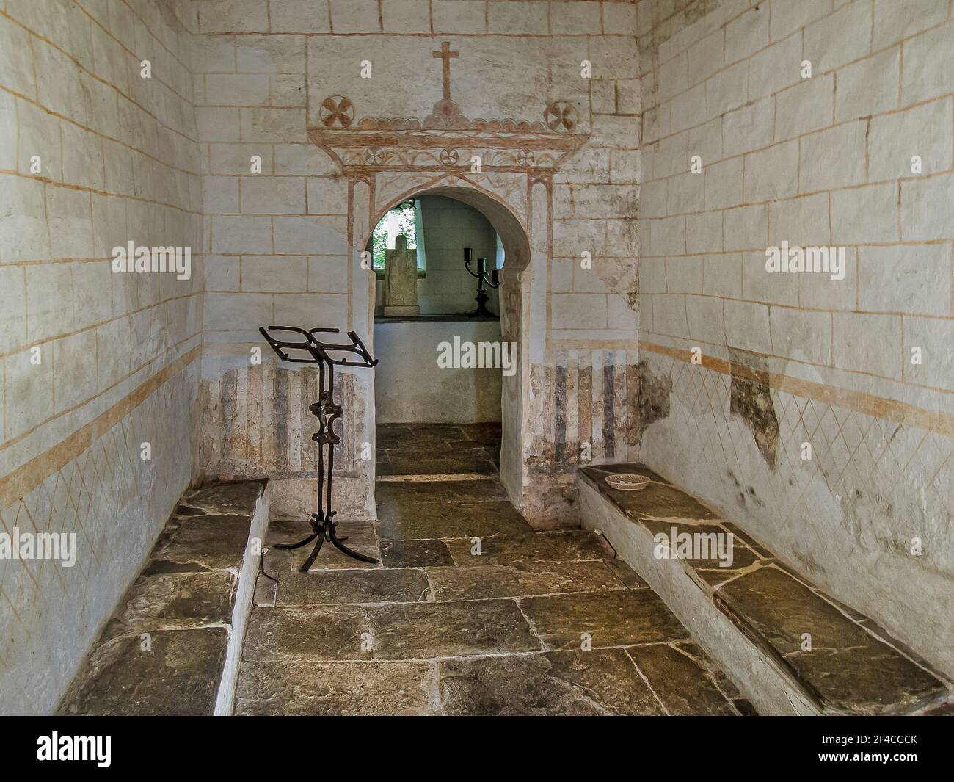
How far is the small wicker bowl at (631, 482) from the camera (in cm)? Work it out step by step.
Opposite edges: (605, 481), (651, 481)
Real size ≈ 29.1 cm
Size in pixels = 651 - 605 = 46 px
Focal length ≈ 870 px
Depth = focal length × real size / size in pixels = 870 × 29.1 / 46 = 550.4 cm
